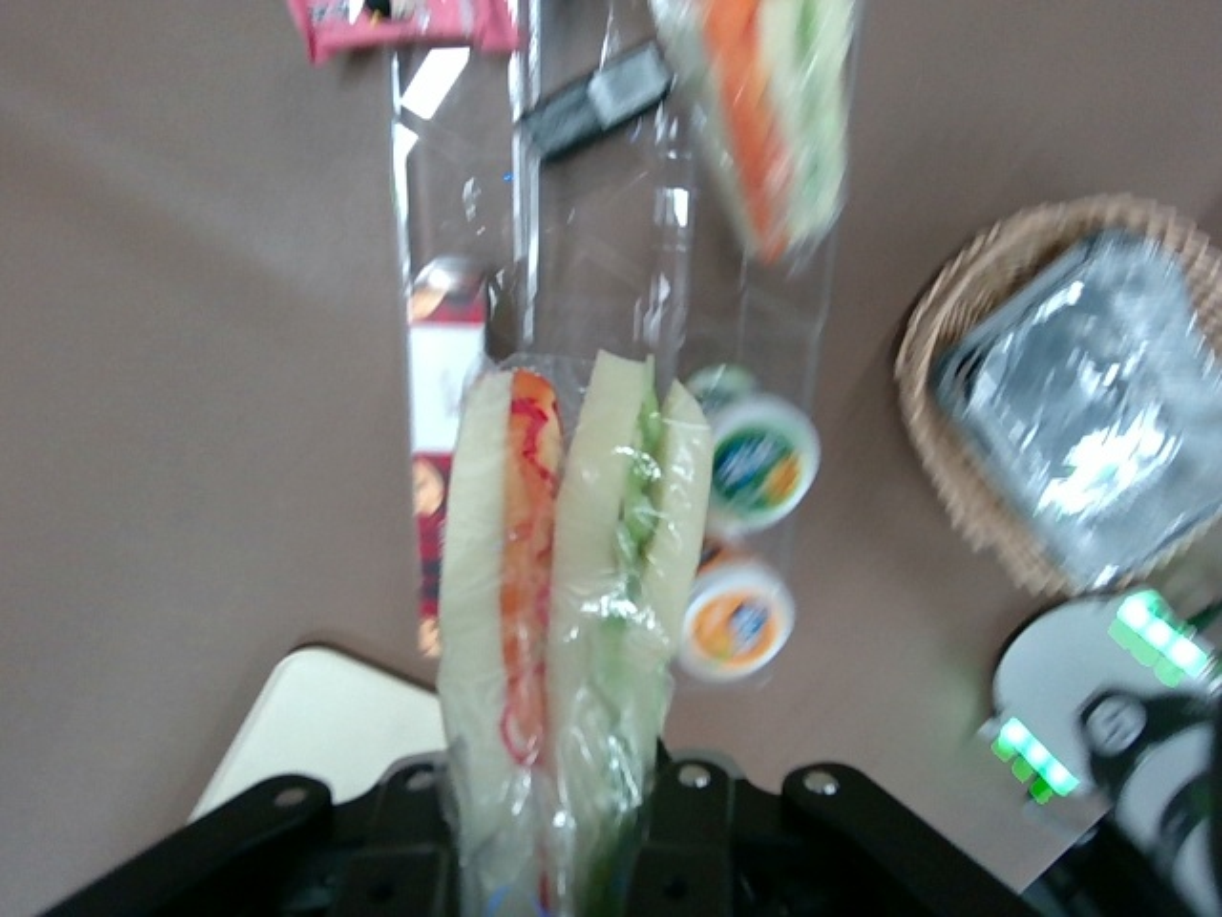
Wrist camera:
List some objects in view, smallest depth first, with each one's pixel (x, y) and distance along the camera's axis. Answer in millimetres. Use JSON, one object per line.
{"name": "round plastic cup", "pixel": [766, 449], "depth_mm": 320}
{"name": "round plastic cup", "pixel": [739, 614], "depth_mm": 350}
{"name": "round plastic cup", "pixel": [715, 386], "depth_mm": 369}
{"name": "silver plastic package", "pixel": [1091, 400], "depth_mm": 501}
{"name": "wicker basket", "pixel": [1005, 256], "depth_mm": 503}
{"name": "clear plastic tray", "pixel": [625, 245], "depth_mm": 506}

